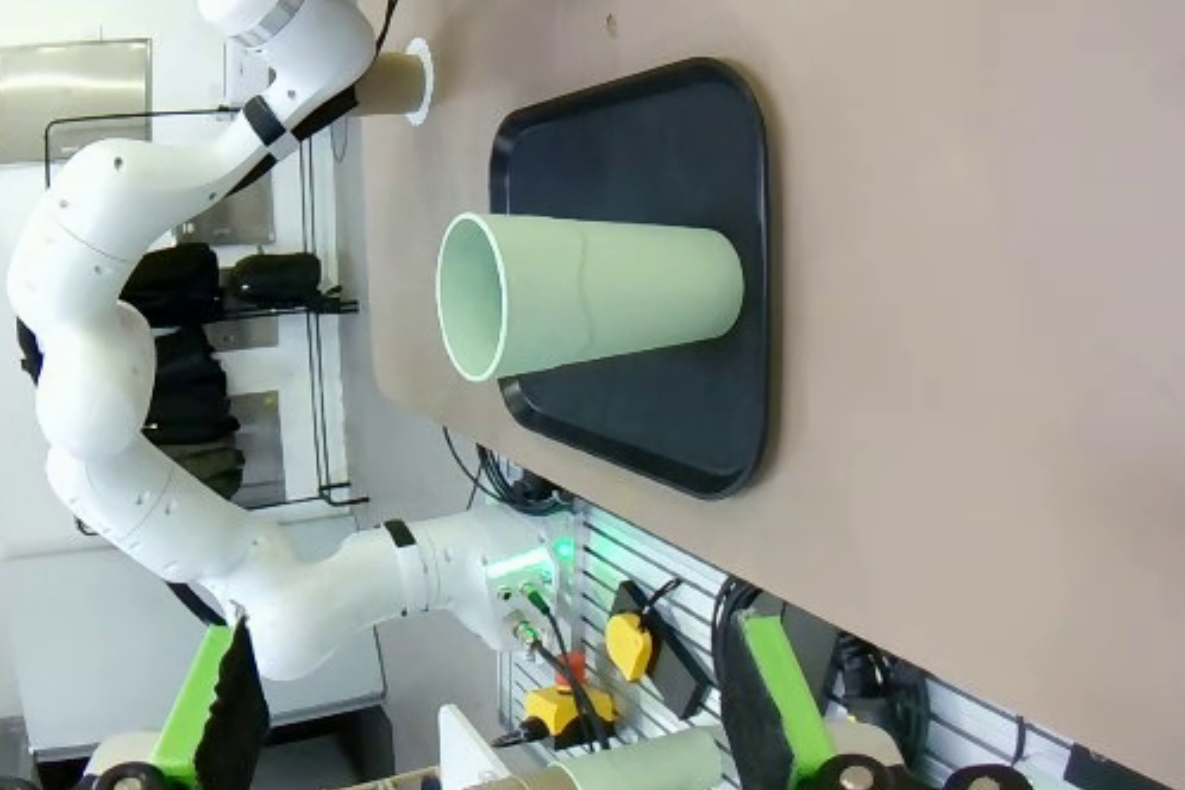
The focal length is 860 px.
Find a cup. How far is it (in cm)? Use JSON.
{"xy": [538, 291], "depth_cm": 40.9}
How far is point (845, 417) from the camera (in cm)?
41.6
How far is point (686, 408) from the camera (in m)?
0.54
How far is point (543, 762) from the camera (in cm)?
102.9
